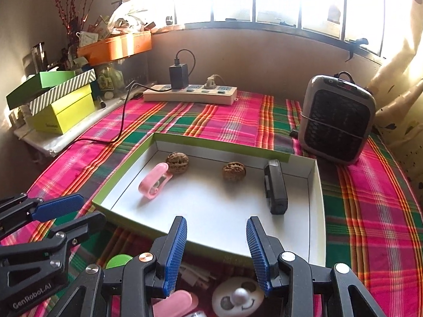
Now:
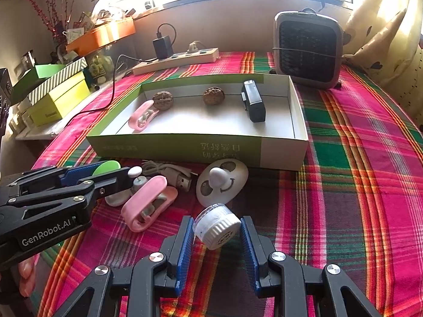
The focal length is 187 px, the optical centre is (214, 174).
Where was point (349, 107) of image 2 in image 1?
[363, 192]
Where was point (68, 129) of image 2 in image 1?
[68, 155]
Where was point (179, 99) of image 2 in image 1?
[195, 160]
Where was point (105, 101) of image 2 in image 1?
[110, 132]
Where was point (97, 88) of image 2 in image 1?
[103, 106]
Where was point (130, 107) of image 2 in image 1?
[140, 160]
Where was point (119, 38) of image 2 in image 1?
[133, 53]
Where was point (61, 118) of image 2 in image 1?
[61, 133]
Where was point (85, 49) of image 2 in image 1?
[96, 58]
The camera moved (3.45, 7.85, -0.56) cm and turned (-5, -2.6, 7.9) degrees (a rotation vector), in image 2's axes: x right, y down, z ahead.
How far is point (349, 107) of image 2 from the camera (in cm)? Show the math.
Match in image 1: (363, 192)
Lens distortion: too large to triangulate
Depth ~ 21.6 cm
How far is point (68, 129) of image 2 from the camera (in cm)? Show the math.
Match in image 1: (68, 155)
Lens distortion: too large to triangulate
Depth ~ 31.8 cm
